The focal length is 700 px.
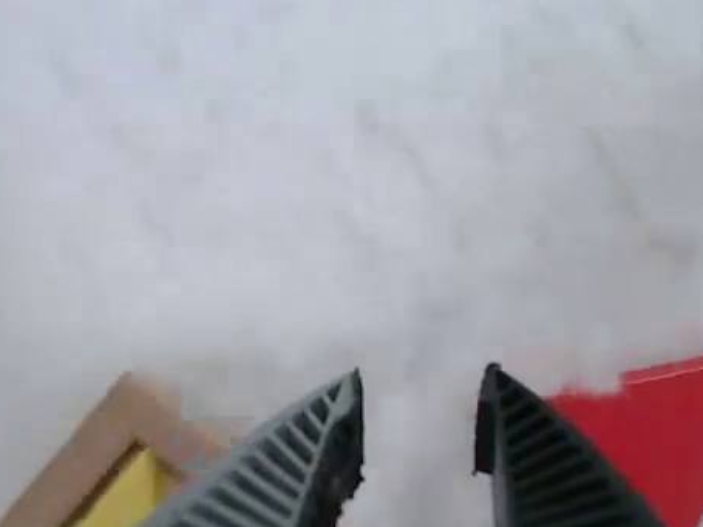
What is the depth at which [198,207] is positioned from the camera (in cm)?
15.3

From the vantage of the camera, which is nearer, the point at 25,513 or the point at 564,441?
the point at 564,441

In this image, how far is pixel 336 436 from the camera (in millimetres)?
111

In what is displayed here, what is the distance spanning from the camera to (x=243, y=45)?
15.1 cm

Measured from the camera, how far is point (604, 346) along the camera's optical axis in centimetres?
14.8

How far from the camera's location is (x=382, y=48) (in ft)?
0.49

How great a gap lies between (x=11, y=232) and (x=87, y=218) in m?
0.02

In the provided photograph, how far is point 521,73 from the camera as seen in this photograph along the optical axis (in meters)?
0.15

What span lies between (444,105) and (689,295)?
6.7 centimetres

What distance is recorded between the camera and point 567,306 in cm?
14.8

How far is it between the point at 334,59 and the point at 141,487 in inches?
3.87

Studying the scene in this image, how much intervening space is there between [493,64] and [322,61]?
3.6cm

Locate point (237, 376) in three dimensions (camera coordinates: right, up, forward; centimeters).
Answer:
(-2.5, -2.5, 15.4)

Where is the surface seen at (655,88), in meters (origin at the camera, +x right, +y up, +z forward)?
(0.064, 0.037, 0.145)

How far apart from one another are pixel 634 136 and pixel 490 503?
0.279 ft

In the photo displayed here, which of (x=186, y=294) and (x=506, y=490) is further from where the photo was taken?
(x=186, y=294)

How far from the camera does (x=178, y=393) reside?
6.10 inches

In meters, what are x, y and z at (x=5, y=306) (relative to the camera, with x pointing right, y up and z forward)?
(-0.074, -0.009, 0.157)

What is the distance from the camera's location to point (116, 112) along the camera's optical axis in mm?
153

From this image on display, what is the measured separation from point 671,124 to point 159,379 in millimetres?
123

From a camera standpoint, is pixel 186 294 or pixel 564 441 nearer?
pixel 564 441
